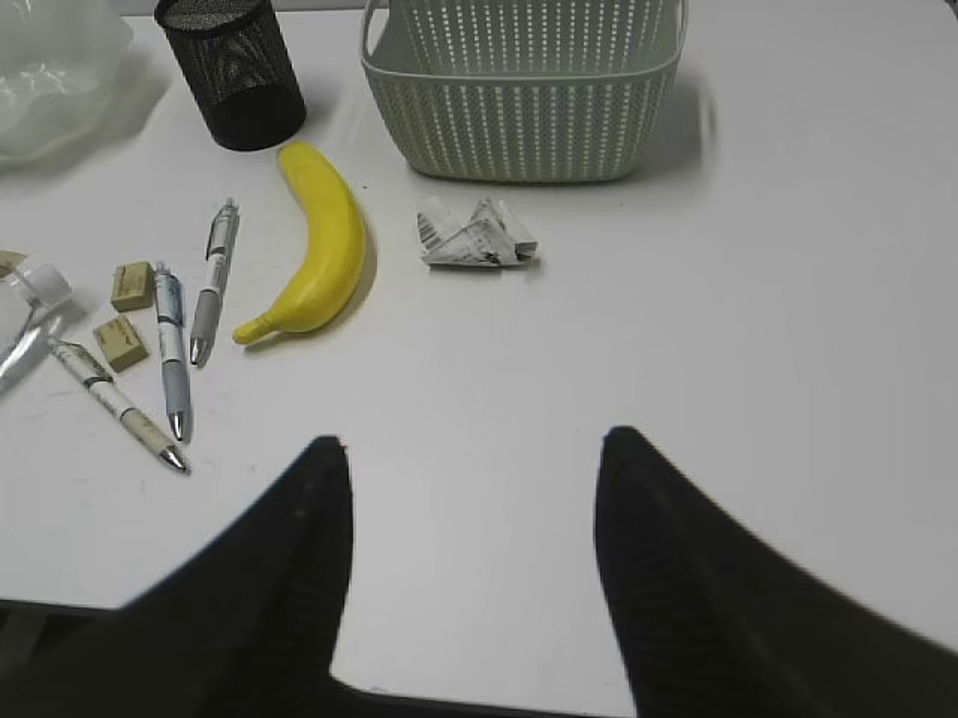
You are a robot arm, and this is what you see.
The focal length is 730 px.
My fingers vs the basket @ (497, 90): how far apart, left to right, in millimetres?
Right by 21 mm.
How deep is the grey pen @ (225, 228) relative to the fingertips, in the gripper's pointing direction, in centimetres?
39.8 cm.
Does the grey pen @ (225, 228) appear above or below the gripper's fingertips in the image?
Above.
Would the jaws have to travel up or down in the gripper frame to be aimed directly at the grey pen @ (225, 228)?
Down.
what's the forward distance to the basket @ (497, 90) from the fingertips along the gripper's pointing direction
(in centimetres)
36.4 cm.
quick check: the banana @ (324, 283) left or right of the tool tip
Left.
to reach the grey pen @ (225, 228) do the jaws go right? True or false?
False.
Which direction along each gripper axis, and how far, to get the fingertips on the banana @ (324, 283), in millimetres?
Left by 84 mm, down by 81 mm and forward by 311 mm.
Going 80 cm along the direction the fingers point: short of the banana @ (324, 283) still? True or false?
False.
